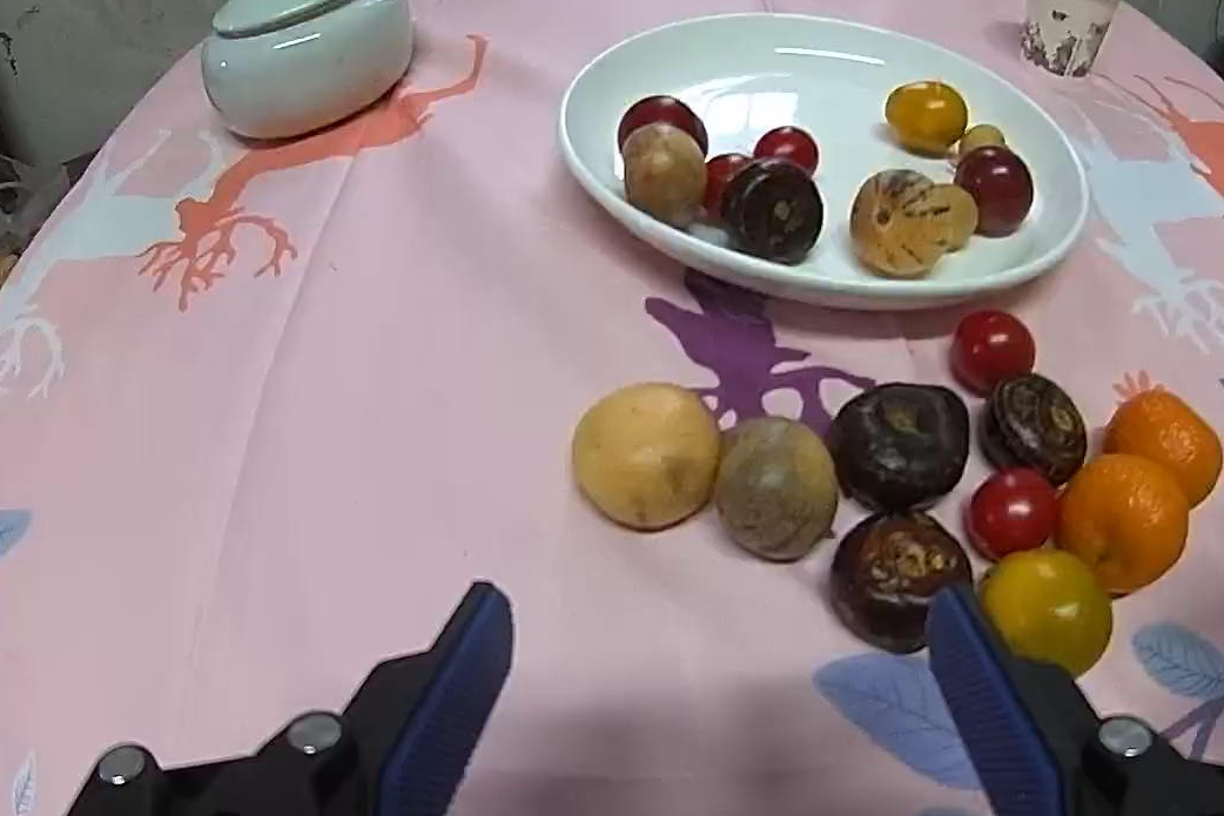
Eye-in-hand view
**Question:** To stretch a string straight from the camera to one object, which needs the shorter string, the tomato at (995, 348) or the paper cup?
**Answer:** the tomato

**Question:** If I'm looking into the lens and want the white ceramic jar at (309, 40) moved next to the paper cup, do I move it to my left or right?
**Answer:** left

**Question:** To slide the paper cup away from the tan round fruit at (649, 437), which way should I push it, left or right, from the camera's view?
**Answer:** right

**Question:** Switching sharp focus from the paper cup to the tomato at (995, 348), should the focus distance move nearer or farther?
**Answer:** nearer

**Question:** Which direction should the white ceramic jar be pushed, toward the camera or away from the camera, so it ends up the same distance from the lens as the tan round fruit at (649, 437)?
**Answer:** toward the camera

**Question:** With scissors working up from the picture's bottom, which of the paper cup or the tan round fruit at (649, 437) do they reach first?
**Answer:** the tan round fruit

